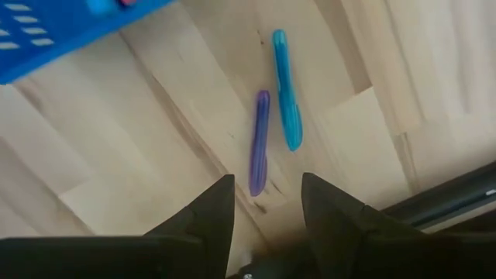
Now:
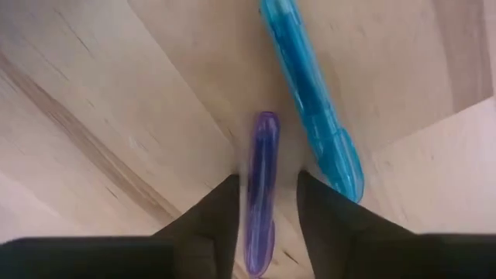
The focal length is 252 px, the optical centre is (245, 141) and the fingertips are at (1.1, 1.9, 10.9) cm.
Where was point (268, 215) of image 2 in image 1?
[263, 150]
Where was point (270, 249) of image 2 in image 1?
[263, 176]
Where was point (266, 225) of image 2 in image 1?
[262, 158]
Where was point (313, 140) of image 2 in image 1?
[282, 107]
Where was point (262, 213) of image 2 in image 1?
[260, 149]
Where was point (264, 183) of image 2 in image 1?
[262, 130]
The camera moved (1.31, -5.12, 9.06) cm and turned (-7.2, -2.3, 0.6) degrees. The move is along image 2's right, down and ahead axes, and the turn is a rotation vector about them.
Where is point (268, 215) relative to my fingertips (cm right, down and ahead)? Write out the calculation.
Same point in image 1: (263, 150)
Lens distortion: small
With the camera's turn undone = (263, 150) rotated by (7.2, 2.3, -0.6) degrees = (273, 118)
Disparity in y = 118 - 215 = -97 px
Pixels from centre = 118 - 141 = -23 px
Depth = (focal length * move down - pixels from centre * move ahead) / disparity = (252 * (-5.12) - (-23) * 9.06) / (-97) = (-1290.24 - (-208.38)) / (-97) = -1081.86 / (-97) = 11.2 cm
Right of the camera = (x - centre x) * depth / focal length = (268 - 245) * 11.2 / 252 = 1.0 cm
Down from the camera = (y - centre y) * depth / focal length = (215 - 141) * 11.2 / 252 = 3.3 cm
Offset = (right, down, depth) - fingertips = (1.0, 3.3, 11.2) - (1.1, 1.9, 10.9) = (-0.1, 1.4, 0.3) cm
Is that point where the fingertips would close? maybe
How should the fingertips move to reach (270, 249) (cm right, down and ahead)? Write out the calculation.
Same point in image 1: (263, 176)
Lens distortion: small
With the camera's turn undone = (263, 176) rotated by (7.2, 2.3, -0.6) degrees = (273, 144)
Disparity in y = 144 - 249 = -105 px
Pixels from centre = 144 - 141 = 3 px
Depth = (focal length * move down - pixels from centre * move ahead) / disparity = (252 * (-5.12) - 3 * 9.06) / (-105) = (-1290.24 - 27.18) / (-105) = -1317.42 / (-105) = 12.5 cm
Right of the camera = (x - centre x) * depth / focal length = (270 - 245) * 12.5 / 252 = 1.2 cm
Down from the camera = (y - centre y) * depth / focal length = (249 - 141) * 12.5 / 252 = 5.4 cm
Offset = (right, down, depth) - fingertips = (1.2, 5.4, 12.5) - (1.1, 1.9, 10.9) = (0.1, 3.5, 1.6) cm
Is that point where the fingertips would close? no
